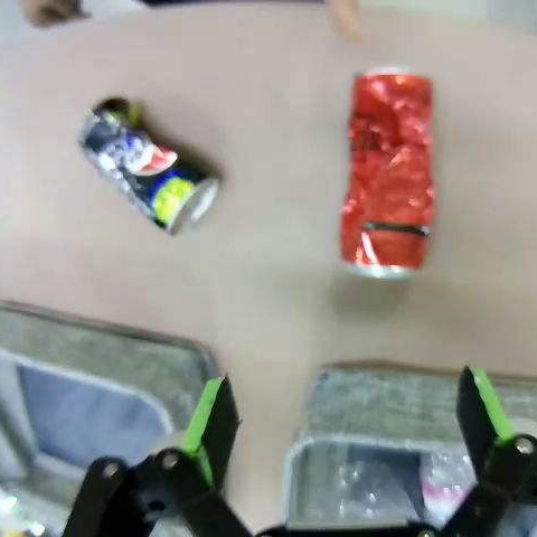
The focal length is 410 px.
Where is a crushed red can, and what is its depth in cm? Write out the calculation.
Pixel: (388, 206)
Edges: (350, 170), (431, 177)
Apparent size = √((431 − 350)² + (177 − 170)²) = 81 px
Actual size ≈ 5.1 cm
Distance from the camera = focal length × actual size / apparent size = 410 × 5.1 / 81 = 25.8 cm
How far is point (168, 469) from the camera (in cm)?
9.2
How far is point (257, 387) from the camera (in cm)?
32.5
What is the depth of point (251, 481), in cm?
35.1
